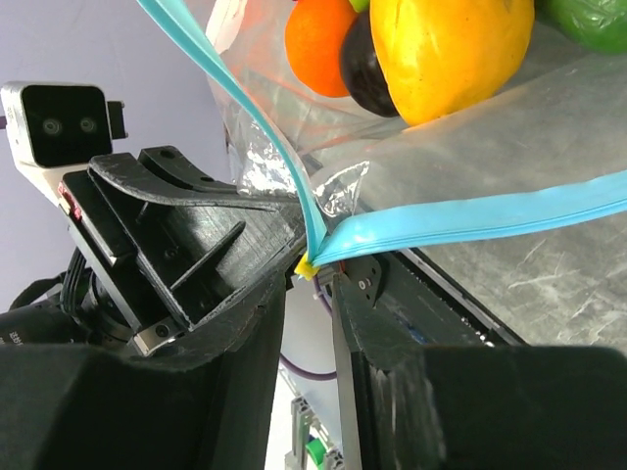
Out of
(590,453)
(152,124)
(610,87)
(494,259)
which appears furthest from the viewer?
(152,124)

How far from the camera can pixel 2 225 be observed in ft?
1.710

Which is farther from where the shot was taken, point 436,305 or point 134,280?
point 436,305

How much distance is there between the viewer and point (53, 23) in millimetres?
431

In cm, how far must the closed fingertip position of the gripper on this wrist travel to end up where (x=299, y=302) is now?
47.4

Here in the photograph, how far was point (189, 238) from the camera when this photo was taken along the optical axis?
183mm

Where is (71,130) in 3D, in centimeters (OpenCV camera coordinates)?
(-13.5, -5.5, 20.6)

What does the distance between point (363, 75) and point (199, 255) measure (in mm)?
134

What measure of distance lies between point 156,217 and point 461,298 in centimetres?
24.0

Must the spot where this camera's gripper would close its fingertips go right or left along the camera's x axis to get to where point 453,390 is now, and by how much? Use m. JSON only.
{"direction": "right", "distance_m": 0.016}

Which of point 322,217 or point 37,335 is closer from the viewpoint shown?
point 322,217

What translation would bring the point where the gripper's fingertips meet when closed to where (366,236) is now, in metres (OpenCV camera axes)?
(0.023, -0.017, 0.002)

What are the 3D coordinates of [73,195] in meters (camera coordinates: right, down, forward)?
(-0.118, -0.018, 0.183)

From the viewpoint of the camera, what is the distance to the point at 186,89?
55.5 cm

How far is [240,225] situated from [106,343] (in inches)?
5.46

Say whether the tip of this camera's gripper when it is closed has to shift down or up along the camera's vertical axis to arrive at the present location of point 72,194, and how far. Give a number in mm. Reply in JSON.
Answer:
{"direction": "up", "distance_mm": 37}

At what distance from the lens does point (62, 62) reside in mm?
455

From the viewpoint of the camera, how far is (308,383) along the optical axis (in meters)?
0.741

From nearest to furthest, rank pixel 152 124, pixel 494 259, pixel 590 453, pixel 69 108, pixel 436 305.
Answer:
pixel 590 453 → pixel 69 108 → pixel 494 259 → pixel 436 305 → pixel 152 124

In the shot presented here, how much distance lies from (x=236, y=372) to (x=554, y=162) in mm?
213

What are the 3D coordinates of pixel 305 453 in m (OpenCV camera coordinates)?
(-0.038, 0.522, 0.902)

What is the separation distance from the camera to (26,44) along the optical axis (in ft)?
1.409

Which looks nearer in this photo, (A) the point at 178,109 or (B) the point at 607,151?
(B) the point at 607,151

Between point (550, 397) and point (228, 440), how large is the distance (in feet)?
0.192

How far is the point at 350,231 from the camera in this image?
153 millimetres

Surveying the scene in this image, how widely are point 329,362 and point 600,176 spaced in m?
0.480

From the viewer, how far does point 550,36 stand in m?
0.194
